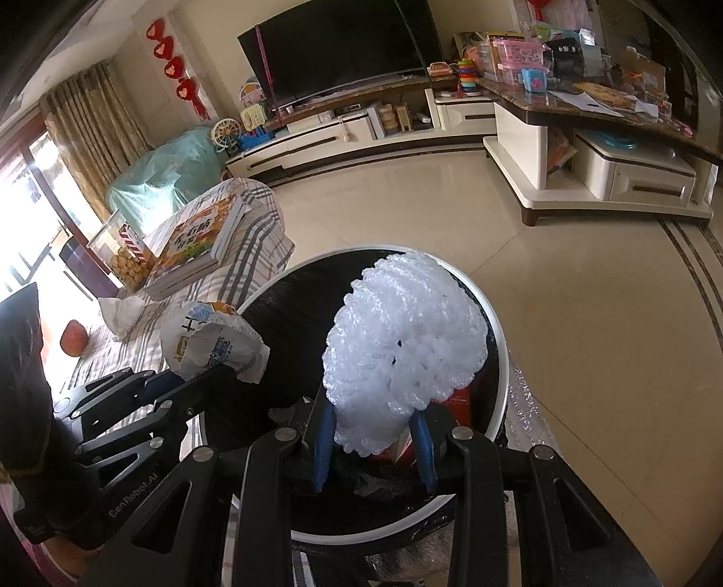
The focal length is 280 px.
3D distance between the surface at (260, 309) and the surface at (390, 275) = 147 mm
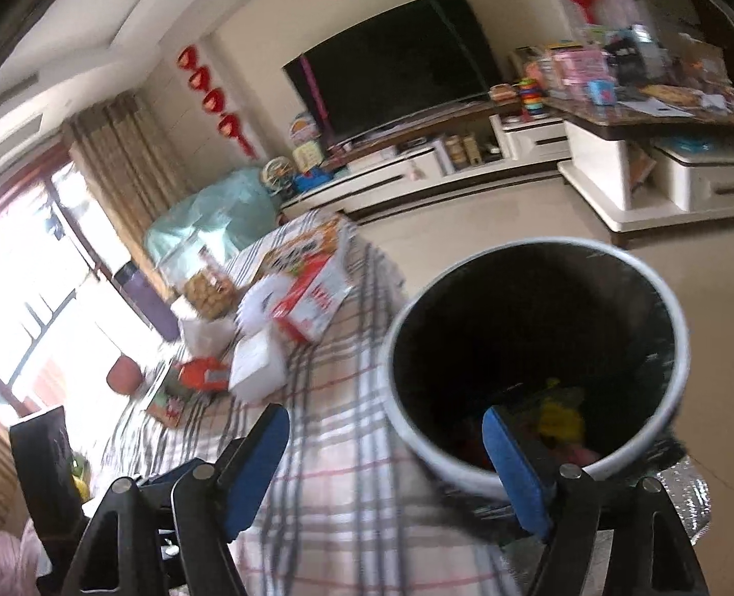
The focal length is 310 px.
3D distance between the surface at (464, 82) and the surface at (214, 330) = 1756 mm
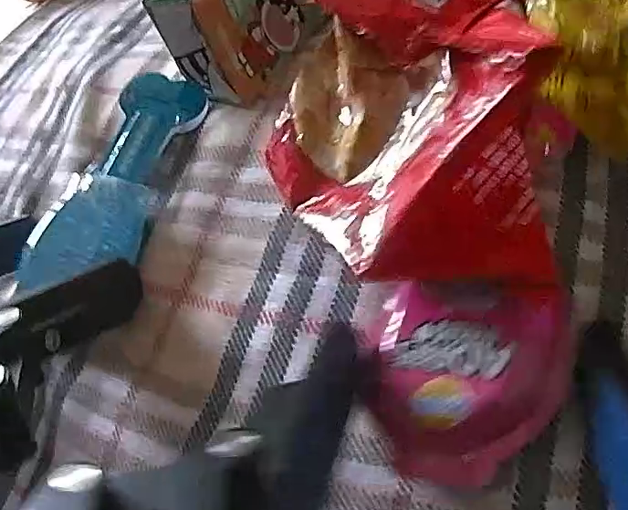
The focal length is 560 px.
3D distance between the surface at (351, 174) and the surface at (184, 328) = 69 mm
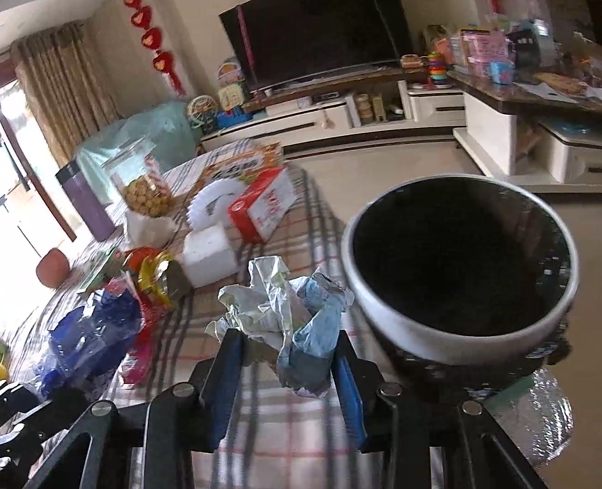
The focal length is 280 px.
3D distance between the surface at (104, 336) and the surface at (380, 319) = 175 mm
